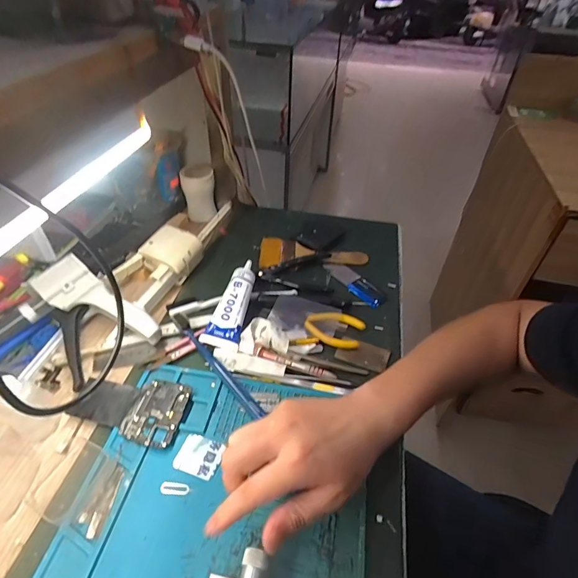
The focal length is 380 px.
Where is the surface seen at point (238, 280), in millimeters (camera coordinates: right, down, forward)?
(-65, -11, 485)

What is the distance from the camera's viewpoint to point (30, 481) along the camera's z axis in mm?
338

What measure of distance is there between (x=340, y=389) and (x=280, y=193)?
3.212 feet

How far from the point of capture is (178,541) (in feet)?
1.018

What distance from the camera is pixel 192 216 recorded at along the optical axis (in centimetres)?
64.6

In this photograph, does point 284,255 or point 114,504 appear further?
point 284,255

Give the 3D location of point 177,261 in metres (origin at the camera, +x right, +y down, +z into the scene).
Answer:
(-0.148, -0.037, 0.502)

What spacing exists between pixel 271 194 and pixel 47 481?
107.1 cm

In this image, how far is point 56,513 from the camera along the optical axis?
322 mm

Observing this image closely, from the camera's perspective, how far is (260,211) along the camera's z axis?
688 millimetres

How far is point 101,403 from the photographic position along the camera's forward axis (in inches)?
15.26

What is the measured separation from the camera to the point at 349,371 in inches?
16.95

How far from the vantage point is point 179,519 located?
32.1 cm

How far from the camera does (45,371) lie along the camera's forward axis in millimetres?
426

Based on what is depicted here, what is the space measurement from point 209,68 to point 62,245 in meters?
0.350

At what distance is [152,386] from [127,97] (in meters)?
0.281

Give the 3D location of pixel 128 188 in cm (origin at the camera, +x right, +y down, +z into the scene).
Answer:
(-24.7, -15.5, 58.6)

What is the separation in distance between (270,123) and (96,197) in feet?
2.137

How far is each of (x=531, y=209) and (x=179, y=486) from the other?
0.785 m

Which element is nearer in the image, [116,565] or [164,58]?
[116,565]

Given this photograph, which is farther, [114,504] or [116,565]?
[114,504]

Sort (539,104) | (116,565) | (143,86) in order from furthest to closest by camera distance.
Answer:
(539,104) > (143,86) > (116,565)

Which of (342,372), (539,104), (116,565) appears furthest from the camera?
(539,104)
